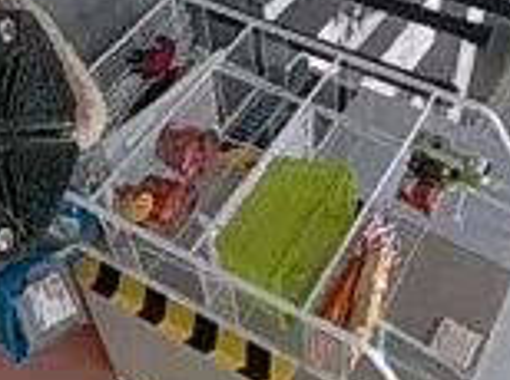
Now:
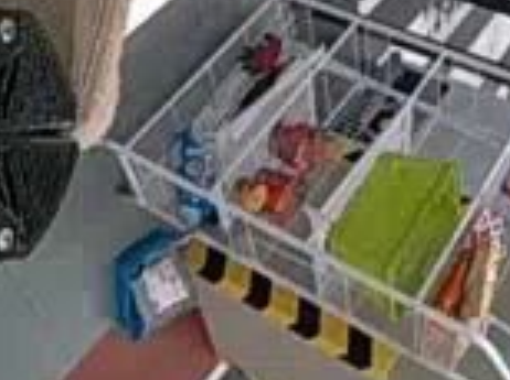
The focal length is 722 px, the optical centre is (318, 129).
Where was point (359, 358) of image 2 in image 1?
[256, 371]
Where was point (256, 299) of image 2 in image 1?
[152, 313]
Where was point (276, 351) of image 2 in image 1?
[175, 367]
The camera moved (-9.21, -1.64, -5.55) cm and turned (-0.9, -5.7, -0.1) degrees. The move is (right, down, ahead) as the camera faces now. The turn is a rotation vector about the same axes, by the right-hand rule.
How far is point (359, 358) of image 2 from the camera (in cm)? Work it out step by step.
In image 1: (256, 371)
Lens distortion: small
Without the rotation = (256, 371) rotated by (0.9, 5.7, 0.1) degrees = (328, 358)
Shift in x = 328 − 359 = -31 px
Pixels from centre = 328 − 318 = 10 px
Depth = (focal length × move right − pixels from centre × move ahead) ÷ shift = (722 × (-9.21) − 10 × (-5.55)) ÷ (-31) = (-6649.62 − (-55.5)) ÷ (-31) = -6594.12 ÷ (-31) = 212.7 cm
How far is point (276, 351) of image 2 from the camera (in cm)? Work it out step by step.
In image 1: (175, 367)
Lens distortion: small
Without the rotation = (175, 367) rotated by (0.9, 5.7, 0.1) degrees = (249, 351)
Shift in x = 249 − 276 = -27 px
Pixels from centre = 249 − 318 = -69 px
Depth = (focal length × move right − pixels from centre × move ahead) ÷ shift = (722 × (-9.21) − (-69) × (-5.55)) ÷ (-27) = (-6649.62 − 382.95) ÷ (-27) = -7032.57 ÷ (-27) = 260.5 cm
